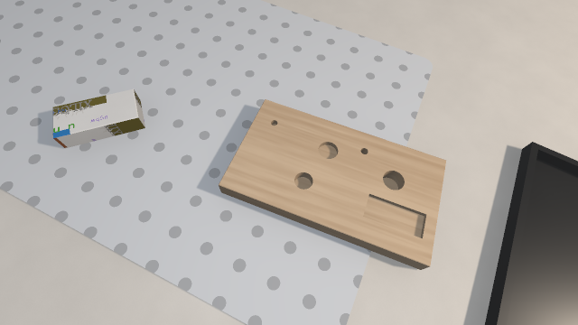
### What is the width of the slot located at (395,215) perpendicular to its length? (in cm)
2

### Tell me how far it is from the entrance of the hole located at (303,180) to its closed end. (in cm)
1

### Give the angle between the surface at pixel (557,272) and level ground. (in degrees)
0

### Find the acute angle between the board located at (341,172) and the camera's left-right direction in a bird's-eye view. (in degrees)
21

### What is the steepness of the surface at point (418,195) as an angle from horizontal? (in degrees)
0

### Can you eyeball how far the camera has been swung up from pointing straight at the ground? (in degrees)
28

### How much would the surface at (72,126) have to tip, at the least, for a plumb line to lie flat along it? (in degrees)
90

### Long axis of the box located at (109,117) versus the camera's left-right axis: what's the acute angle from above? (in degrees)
20

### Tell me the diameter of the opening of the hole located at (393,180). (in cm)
2

